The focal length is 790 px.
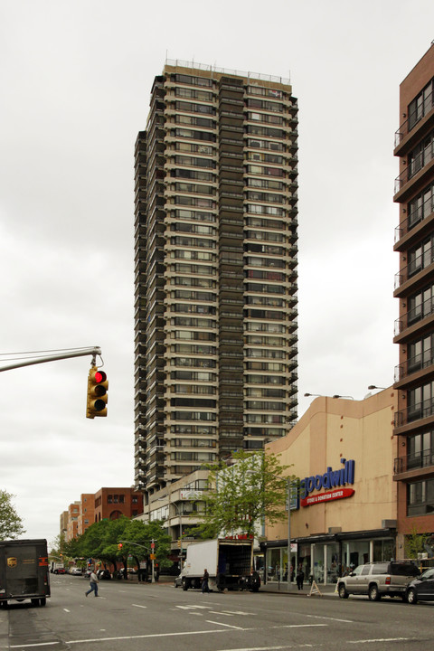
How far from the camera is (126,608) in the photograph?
3281 centimetres

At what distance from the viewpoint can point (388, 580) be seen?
1422 inches

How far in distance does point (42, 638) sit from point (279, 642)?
6.85m

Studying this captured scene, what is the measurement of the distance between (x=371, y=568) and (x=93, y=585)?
56.8ft

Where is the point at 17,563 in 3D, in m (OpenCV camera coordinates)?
(-9.28, 11.09, 36.62)

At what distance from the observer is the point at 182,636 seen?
19656 millimetres

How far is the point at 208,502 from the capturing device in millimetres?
69000

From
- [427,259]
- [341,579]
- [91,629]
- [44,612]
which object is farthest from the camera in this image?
[427,259]

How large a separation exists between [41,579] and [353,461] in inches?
1069

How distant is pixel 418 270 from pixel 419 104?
11.5 metres

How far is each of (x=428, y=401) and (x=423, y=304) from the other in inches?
259

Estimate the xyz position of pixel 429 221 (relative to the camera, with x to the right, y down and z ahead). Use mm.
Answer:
(13638, -6631, 50375)

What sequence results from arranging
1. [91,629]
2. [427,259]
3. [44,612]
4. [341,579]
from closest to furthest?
[91,629] < [44,612] < [341,579] < [427,259]

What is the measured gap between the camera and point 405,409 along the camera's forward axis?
5169cm

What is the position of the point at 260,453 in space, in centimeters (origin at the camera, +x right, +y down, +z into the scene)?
(396, 1154, 7094)

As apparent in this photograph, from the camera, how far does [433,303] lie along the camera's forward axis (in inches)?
1970

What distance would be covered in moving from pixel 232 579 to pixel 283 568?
20.7 m

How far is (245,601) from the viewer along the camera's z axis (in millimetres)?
35938

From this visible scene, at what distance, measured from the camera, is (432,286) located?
5047 cm

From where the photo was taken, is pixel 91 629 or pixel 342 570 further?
pixel 342 570

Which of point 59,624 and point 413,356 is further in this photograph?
point 413,356

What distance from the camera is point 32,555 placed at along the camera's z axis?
121ft
